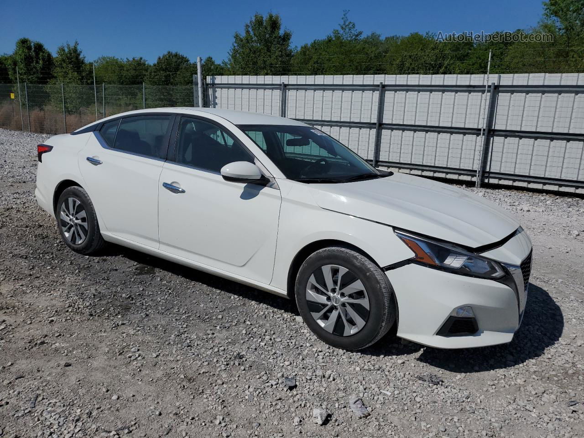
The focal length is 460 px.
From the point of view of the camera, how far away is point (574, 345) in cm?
345

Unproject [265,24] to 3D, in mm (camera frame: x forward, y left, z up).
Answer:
(34094, 1958, 14243)

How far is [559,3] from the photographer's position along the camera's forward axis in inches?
1084

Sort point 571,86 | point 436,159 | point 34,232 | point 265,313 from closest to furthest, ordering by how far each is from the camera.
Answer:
point 265,313, point 34,232, point 571,86, point 436,159

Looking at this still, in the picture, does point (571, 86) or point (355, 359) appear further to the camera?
point (571, 86)

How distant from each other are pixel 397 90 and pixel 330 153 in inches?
323

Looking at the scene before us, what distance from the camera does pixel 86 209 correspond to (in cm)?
455

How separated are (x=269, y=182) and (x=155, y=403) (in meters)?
1.67

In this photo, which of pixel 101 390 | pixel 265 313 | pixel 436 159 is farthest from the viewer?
pixel 436 159

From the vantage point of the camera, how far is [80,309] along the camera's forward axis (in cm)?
366

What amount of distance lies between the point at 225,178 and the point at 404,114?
920cm

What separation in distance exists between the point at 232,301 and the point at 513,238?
2260 millimetres

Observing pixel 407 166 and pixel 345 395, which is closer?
pixel 345 395

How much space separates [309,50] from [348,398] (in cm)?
4628

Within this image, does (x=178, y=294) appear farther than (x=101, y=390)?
Yes

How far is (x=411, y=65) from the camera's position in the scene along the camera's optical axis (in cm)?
2984

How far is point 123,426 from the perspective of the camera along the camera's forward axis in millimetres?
2377

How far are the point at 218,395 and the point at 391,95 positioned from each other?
34.1ft

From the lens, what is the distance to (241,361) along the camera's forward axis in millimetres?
3064

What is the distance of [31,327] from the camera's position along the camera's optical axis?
10.9ft

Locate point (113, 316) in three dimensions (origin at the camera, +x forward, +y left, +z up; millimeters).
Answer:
(3582, 1377, -754)

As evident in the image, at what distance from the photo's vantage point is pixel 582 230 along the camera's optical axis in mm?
7133

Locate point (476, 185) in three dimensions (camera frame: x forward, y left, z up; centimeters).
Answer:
(1115, -442, 82)
